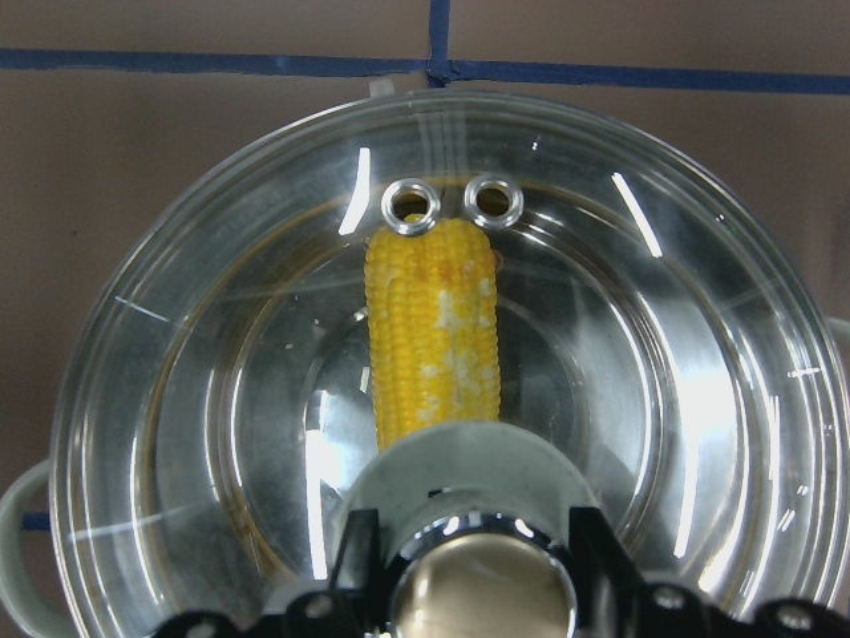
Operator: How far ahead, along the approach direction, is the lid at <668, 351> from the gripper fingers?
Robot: 6.4 centimetres
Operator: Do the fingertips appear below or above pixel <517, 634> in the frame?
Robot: Above
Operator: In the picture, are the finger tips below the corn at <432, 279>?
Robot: Yes
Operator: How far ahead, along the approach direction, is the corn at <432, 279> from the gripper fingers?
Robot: 7.2 centimetres
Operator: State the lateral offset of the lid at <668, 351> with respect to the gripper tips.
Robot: 7.4 centimetres right
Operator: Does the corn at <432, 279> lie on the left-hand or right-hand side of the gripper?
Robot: Left
